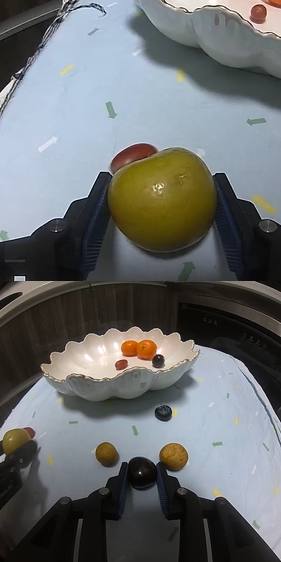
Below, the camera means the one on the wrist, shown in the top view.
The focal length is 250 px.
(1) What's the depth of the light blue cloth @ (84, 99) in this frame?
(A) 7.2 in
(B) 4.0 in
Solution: (A)
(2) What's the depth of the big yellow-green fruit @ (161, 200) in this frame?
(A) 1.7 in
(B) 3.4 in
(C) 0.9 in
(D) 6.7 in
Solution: (B)
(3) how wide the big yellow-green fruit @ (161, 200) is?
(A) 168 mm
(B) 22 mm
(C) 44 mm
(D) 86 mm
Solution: (C)
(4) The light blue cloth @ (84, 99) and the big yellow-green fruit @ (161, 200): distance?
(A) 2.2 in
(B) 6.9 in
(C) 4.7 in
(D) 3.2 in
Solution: (C)
